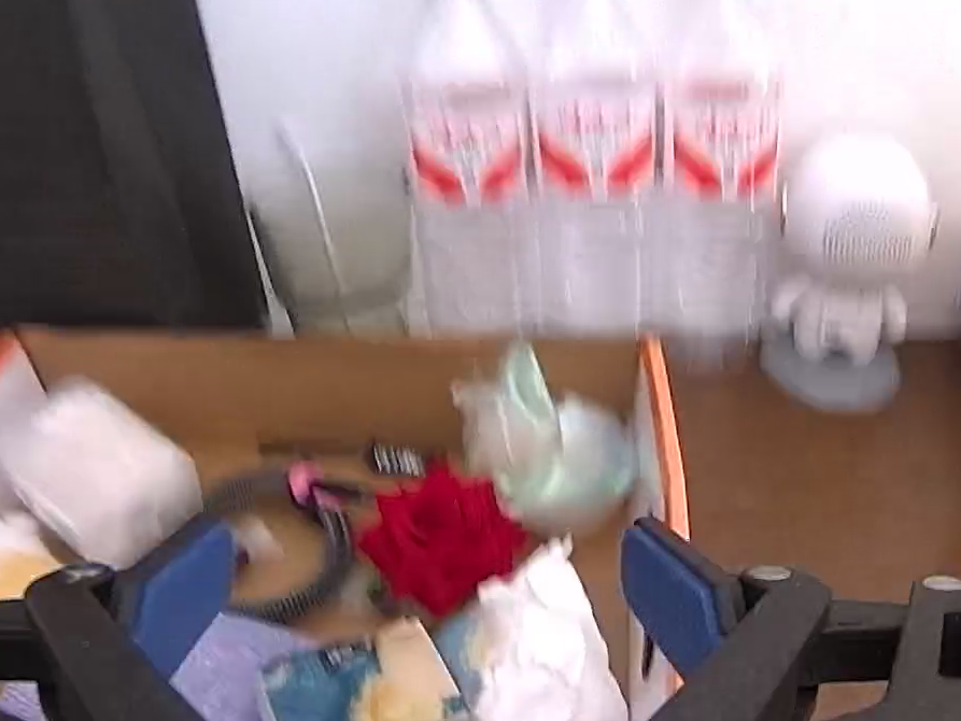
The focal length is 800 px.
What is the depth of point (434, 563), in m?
0.285
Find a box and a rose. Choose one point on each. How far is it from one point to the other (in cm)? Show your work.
Box: at (239, 398), depth ≈ 38.5 cm
Rose: at (441, 534), depth ≈ 29.3 cm
Offset in the image plane ≈ 10.7 cm
Depth offset = 38.5 - 29.3 = 9.2 cm
Distance = √(offset in the image plane² + depth offset²) = √(10.7² + 9.2²) = 14.1 cm
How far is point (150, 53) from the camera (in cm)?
36.1
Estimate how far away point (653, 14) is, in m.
0.352
